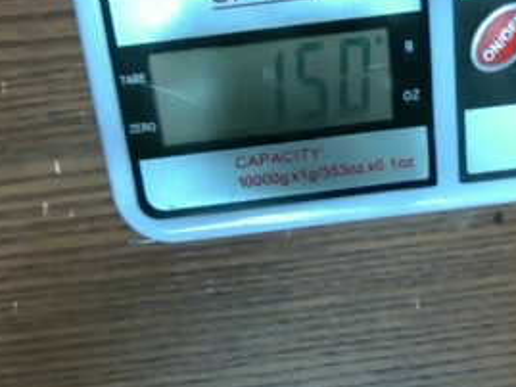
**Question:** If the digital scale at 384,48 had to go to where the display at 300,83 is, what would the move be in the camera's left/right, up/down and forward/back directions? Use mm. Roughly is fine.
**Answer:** left 18, down 7 and forward 1

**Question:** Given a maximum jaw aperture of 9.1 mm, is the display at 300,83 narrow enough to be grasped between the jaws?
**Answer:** no

